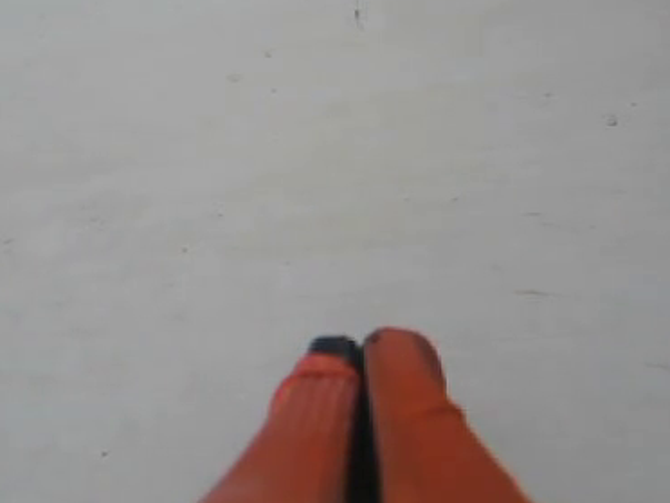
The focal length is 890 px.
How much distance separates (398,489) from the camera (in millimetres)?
83

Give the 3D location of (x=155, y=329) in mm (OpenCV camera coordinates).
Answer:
(-73, 31, 370)

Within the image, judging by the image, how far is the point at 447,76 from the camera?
442 millimetres

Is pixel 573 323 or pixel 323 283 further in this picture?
pixel 323 283

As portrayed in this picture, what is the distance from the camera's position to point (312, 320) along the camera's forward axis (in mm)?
351

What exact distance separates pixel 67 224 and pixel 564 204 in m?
0.235

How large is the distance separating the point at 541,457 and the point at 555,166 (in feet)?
0.450

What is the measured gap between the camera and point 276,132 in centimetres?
44.6

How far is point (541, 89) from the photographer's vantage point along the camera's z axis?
416 mm

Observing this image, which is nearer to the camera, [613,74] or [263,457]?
[263,457]

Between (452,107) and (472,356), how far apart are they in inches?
5.84

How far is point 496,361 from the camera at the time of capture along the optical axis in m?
0.316

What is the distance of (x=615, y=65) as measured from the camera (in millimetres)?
415

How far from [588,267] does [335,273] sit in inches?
3.94

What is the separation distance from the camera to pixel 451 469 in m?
0.085

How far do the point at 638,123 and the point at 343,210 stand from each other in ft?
0.443

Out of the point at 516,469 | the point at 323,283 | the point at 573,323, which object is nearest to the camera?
the point at 516,469

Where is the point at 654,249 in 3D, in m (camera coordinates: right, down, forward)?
(0.120, -0.001, 0.332)

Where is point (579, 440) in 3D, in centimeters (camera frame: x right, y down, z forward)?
(7.8, 6.0, 28.7)

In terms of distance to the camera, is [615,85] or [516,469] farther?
[615,85]

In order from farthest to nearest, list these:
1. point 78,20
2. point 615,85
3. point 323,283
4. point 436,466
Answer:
point 78,20 → point 615,85 → point 323,283 → point 436,466

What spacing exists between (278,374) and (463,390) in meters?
0.070

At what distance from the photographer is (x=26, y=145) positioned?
49.6 cm
